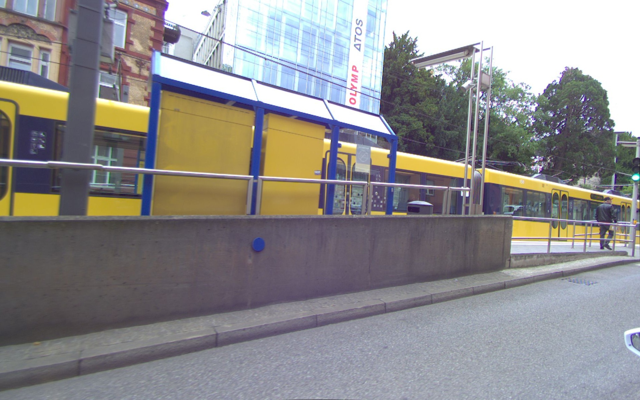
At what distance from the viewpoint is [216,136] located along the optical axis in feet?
13.5

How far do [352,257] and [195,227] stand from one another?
225 cm

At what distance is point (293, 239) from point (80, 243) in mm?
2269

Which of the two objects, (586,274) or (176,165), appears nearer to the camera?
(176,165)

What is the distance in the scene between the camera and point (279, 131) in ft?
14.9

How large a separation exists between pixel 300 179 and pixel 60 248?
2.76m

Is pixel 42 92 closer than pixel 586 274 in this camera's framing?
Yes

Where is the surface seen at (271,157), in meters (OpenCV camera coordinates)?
(-0.70, -0.59, 4.50)

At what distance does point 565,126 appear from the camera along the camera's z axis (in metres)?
49.3

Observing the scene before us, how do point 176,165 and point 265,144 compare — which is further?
point 265,144

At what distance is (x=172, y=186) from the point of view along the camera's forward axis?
387cm

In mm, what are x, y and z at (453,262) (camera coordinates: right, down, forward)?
(2391, 1047, 5999)

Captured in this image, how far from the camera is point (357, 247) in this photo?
15.9ft

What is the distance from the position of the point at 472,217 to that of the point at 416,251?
5.21ft

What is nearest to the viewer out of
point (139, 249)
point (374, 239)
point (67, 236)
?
point (67, 236)

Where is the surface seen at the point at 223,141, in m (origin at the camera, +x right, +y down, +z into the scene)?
(-1.25, -0.74, 4.15)

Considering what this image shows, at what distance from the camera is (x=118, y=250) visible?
10.8 feet

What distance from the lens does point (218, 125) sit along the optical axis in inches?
161

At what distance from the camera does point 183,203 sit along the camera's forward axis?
395 cm

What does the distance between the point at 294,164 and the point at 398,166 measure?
541 centimetres

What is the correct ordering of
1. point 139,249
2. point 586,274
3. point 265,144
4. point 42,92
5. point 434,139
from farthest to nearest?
point 434,139 → point 586,274 → point 42,92 → point 265,144 → point 139,249

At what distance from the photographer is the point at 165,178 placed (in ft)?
12.6

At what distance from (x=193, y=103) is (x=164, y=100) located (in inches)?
12.5
